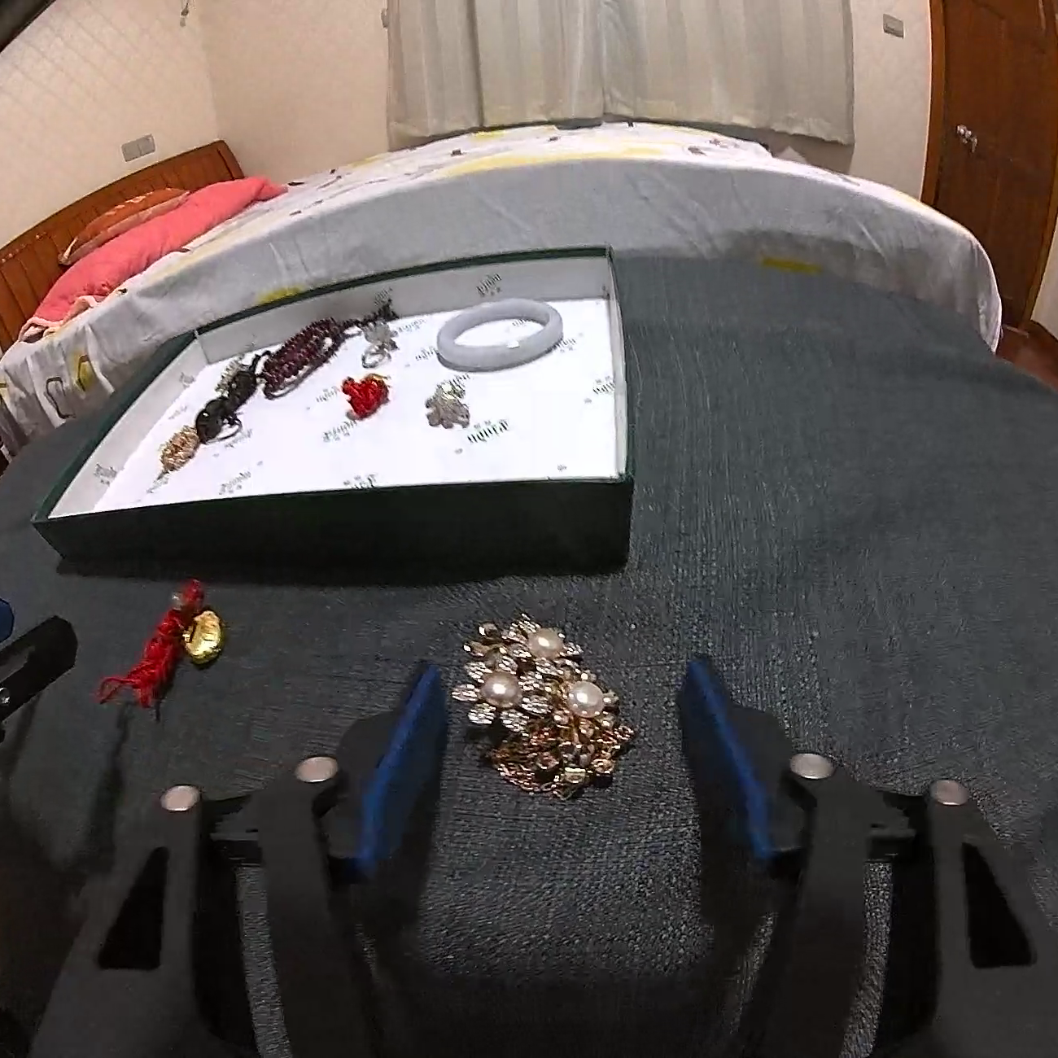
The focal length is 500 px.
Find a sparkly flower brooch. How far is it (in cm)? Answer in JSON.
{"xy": [559, 732], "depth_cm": 11.2}
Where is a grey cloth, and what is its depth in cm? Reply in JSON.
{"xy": [912, 553], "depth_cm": 14.1}
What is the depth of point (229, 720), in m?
0.125
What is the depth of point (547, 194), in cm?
39.0
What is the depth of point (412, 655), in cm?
13.7
